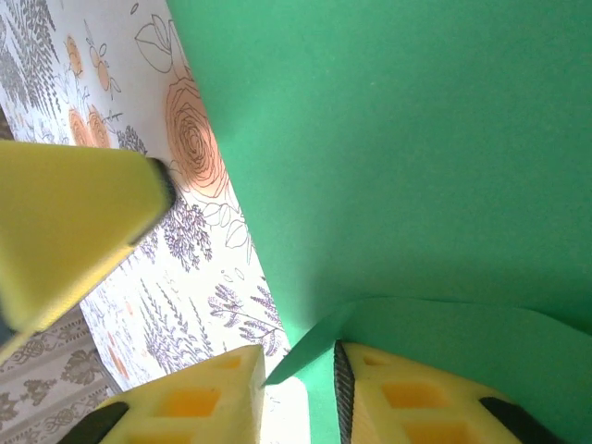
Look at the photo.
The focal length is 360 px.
> between the spot at (208,172) and the spot at (202,393) which is further from camera
The spot at (208,172).
> From where this photo was taken, how far away is the spot at (144,369)?
31.7 cm.
> How far is the spot at (277,80) from me, looking through this camera?
8.0 cm.
> The spot at (252,50) — depth?
8.3 cm.
> Distance between the spot at (202,393) and the spot at (277,80) please
6.7 cm.
> camera to the spot at (427,206) distance pls
6.2 cm.
